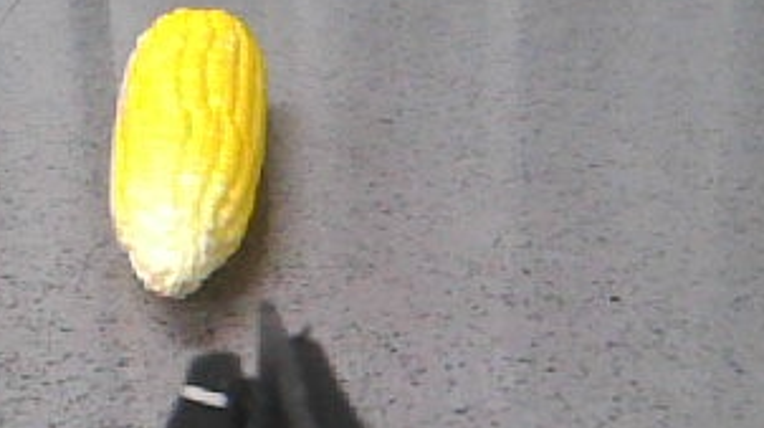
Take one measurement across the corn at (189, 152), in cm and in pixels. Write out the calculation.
Actual size ≈ 4.6 cm
Opposite edges: (111, 148), (263, 157)
Size in the image = √((263 - 111)² + (157 - 148)²) = 152 px
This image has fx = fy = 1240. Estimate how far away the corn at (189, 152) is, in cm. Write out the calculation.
Depth = focal length × actual size / size in the image = 1240 × 4.6 / 152 = 37.5 cm
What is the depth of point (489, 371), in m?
0.32
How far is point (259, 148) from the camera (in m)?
0.39
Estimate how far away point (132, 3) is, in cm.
66.8
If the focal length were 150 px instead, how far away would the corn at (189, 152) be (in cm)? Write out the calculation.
Depth = focal length × actual size / size in the image = 150 × 4.6 / 152 = 4.5 cm
